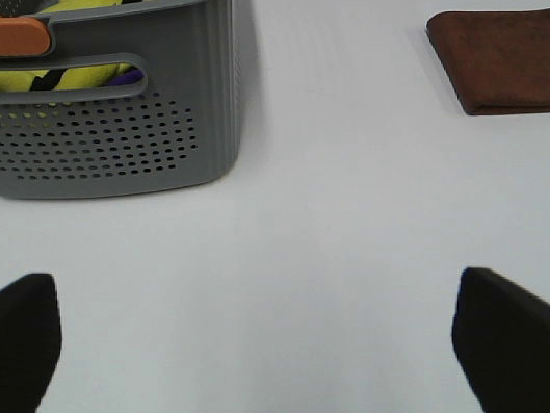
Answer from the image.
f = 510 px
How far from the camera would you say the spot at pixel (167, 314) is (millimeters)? 373 mm.
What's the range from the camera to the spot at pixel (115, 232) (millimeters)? 414 mm.
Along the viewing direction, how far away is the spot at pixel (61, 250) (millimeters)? 404 mm.
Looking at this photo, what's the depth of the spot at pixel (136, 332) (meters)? 0.365 m.
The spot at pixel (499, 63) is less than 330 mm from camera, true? No.
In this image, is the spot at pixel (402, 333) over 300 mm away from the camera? Yes.
